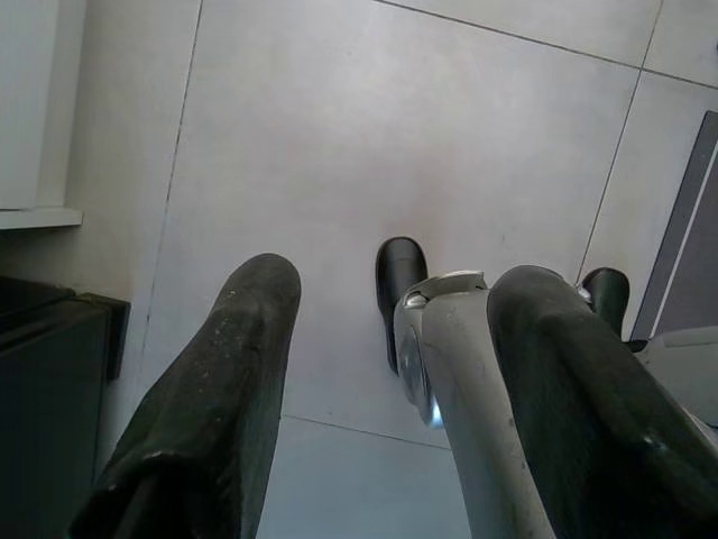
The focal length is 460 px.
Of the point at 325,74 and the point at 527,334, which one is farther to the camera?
the point at 325,74

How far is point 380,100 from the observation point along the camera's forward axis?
1.967 ft

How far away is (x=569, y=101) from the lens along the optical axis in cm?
60.7

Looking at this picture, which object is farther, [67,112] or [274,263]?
[67,112]

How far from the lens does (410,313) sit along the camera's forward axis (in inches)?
14.56

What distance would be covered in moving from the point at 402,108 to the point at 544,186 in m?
0.220

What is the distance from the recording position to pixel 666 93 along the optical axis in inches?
23.97

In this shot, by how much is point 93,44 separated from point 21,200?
0.229m

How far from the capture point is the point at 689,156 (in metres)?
0.619

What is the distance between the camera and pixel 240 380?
61 millimetres

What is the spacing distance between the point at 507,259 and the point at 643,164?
224mm

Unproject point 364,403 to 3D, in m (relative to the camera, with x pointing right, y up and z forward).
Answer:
(0.002, -0.195, 0.662)

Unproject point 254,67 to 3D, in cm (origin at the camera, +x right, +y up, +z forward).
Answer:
(-14.1, 26.1, 59.3)

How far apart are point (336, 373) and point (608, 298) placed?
0.393 m

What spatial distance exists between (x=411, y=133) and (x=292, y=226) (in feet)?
0.661

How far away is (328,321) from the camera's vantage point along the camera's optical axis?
64.2cm

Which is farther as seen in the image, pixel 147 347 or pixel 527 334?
pixel 147 347

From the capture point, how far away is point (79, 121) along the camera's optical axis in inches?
23.35

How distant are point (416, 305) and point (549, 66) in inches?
16.63

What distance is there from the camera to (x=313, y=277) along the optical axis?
0.632m

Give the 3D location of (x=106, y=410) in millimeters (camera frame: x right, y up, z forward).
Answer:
(-370, -204, 655)
